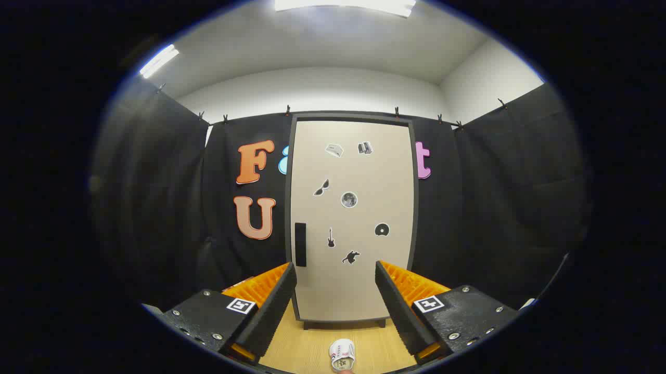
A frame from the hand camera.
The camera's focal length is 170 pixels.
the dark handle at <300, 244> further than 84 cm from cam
no
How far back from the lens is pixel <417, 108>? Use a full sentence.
In this image, the depth of pixel <417, 108> is roughly 115.0 cm.
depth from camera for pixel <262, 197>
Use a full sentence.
The camera sees pixel <262, 197> at a depth of 98.5 cm.
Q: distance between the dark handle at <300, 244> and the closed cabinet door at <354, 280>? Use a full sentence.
The actual distance between the dark handle at <300, 244> and the closed cabinet door at <354, 280> is close to 19.5 cm.
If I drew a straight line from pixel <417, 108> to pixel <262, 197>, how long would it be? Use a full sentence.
Going straight from pixel <417, 108> to pixel <262, 197> covers 142.0 cm.
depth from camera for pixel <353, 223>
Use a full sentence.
The scene depth at pixel <353, 223> is 43.5 cm.
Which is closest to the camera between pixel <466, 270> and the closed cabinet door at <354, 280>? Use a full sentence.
Looking at pixel <466, 270> and the closed cabinet door at <354, 280>, the camera sits closer to the closed cabinet door at <354, 280>.
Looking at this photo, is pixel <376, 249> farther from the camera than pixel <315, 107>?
no
